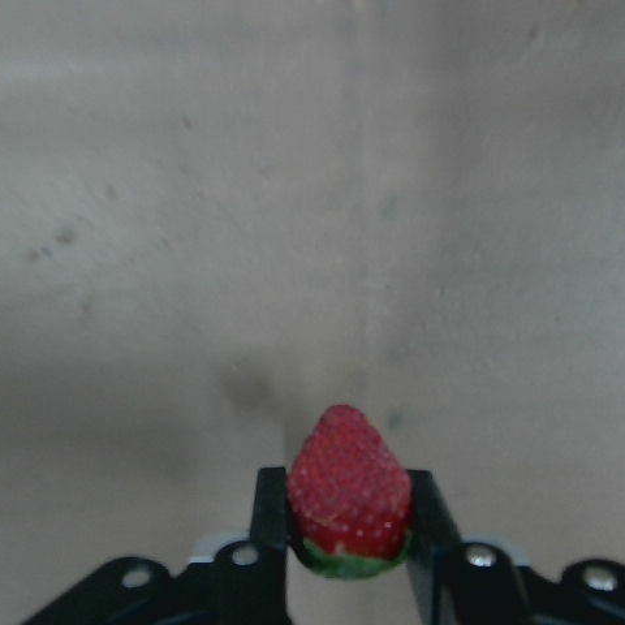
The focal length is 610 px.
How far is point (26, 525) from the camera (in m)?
0.168
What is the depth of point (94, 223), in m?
0.149
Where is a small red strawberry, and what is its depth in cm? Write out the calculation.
Pixel: (350, 483)
Endpoints: (287, 492), (412, 492)
Span in the image = 412 - 287 = 125 px
Real span ≈ 2.8 cm
Distance = focal length × real span / span in the image = 610 × 2.8 / 125 = 13.7 cm
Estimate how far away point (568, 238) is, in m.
0.162
